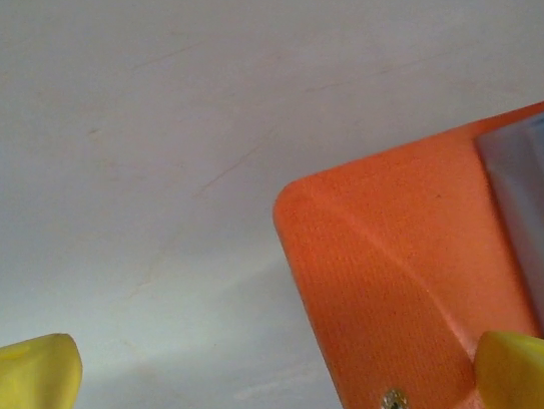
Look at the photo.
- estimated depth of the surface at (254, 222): 14.4 centimeters
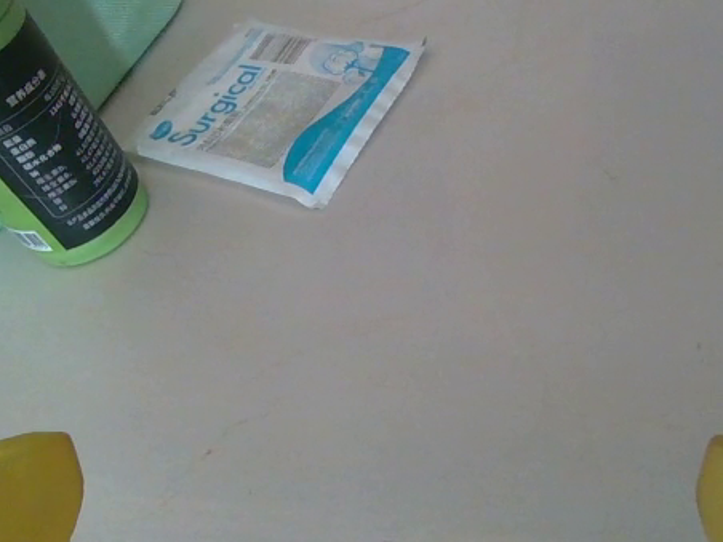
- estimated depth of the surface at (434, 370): 18.2 centimeters
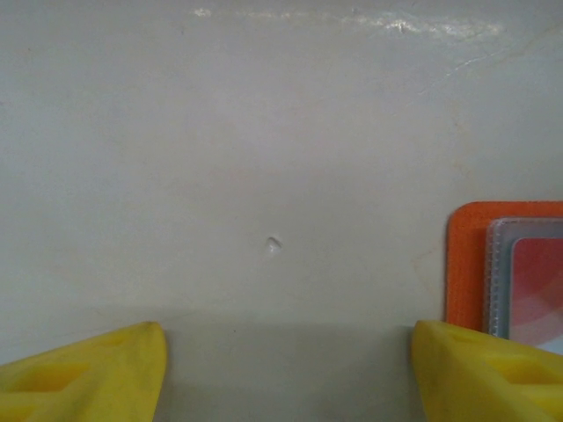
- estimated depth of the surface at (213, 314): 9.8 centimeters
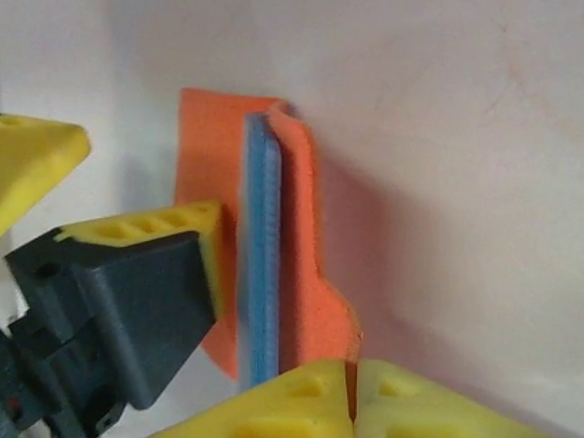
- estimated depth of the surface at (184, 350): 18.4 centimeters
